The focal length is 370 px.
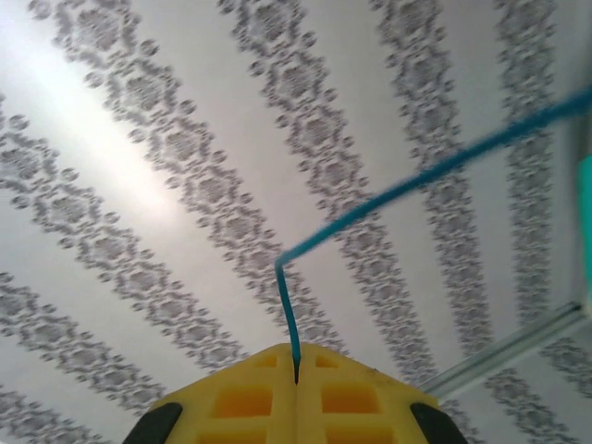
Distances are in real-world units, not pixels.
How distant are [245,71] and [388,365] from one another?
1.933 ft

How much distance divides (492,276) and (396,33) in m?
0.46

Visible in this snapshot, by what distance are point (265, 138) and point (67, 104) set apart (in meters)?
0.19

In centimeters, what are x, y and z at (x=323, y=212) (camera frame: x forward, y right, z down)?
(46.7, 3.5, -1.7)

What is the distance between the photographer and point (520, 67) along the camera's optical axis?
0.43 metres

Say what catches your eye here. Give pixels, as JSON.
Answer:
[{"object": "blue cable", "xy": [407, 190]}]

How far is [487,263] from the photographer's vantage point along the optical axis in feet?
2.02

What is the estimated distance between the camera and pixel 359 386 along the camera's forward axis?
0.07 m

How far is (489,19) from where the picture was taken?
0.39m

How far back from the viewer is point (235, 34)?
333mm

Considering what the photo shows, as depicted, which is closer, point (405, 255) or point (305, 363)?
point (305, 363)

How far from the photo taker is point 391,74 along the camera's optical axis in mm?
394

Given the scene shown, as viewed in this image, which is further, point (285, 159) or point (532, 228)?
point (532, 228)

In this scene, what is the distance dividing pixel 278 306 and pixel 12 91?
1.281 feet

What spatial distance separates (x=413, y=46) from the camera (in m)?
0.38

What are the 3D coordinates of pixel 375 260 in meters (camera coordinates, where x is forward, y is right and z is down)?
(0.538, 0.116, 0.051)

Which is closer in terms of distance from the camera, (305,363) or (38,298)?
(305,363)

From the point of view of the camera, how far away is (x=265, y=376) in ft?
0.24
